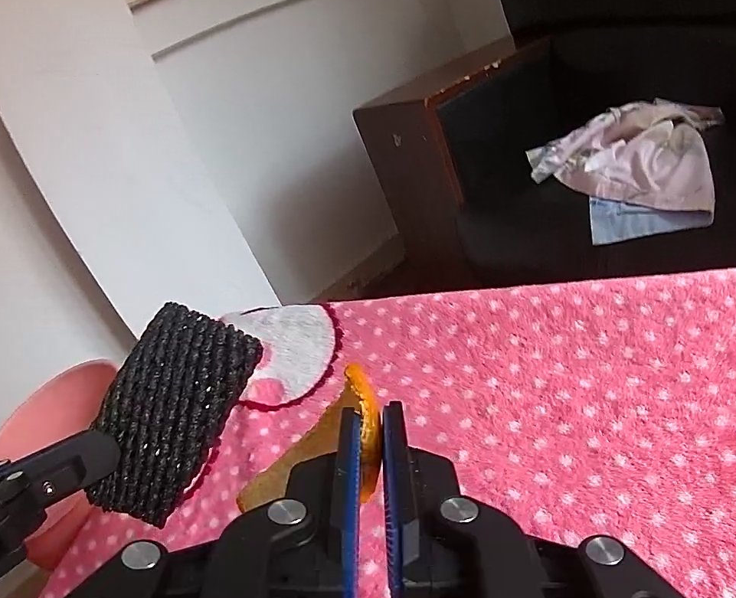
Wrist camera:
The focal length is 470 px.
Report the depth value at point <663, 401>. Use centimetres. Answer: 21.1 cm
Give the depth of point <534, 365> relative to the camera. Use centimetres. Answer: 26.8 cm
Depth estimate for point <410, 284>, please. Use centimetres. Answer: 131.1 cm
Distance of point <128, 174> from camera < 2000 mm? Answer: yes
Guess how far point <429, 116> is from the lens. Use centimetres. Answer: 70.4 cm
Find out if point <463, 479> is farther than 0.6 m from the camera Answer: no
